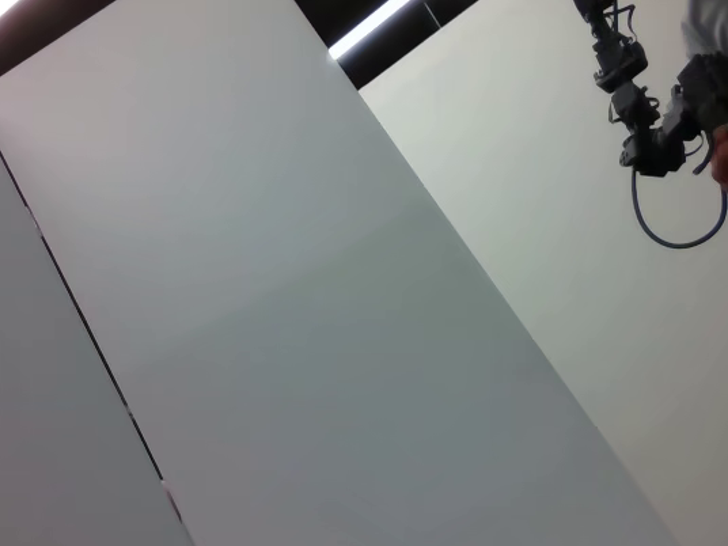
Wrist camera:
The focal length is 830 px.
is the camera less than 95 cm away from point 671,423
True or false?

false

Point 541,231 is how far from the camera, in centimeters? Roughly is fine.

about 254 cm

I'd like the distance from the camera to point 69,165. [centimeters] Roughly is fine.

about 106 cm

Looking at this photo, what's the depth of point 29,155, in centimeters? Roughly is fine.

about 107 cm

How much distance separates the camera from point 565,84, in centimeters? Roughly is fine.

about 266 cm

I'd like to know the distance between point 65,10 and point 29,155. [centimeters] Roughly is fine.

about 296 cm

